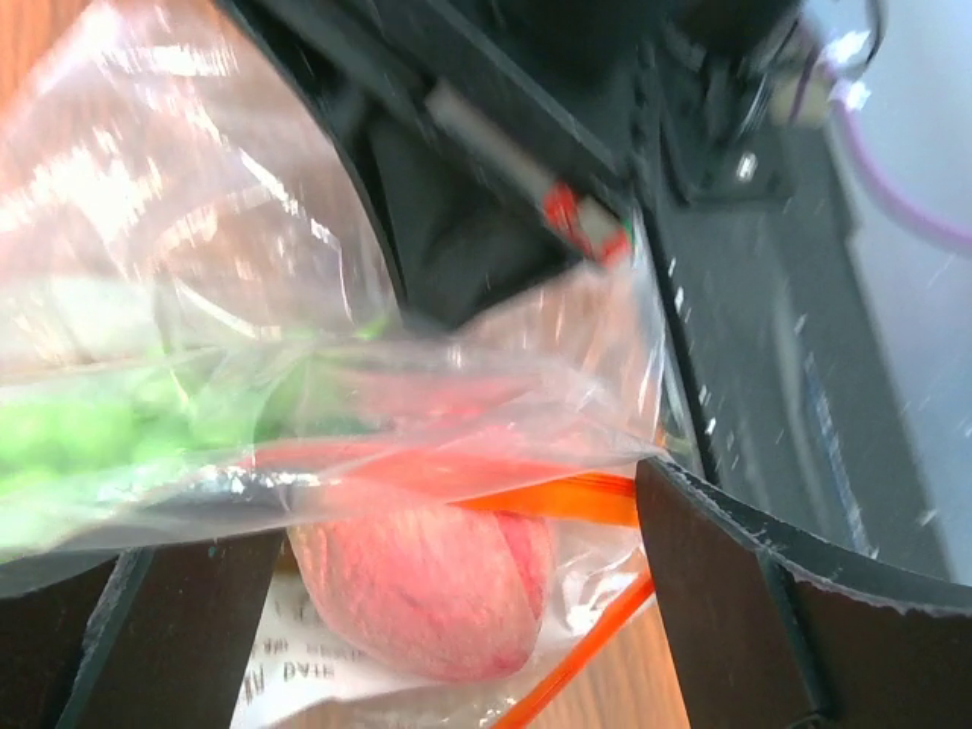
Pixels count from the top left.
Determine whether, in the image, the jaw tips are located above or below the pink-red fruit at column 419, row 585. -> above
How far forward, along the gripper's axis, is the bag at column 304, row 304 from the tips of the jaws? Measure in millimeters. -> 74 millimeters
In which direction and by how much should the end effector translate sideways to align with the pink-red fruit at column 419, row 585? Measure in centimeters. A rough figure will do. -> left: 1 centimeter
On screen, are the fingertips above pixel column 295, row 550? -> yes
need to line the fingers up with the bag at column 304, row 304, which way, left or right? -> left
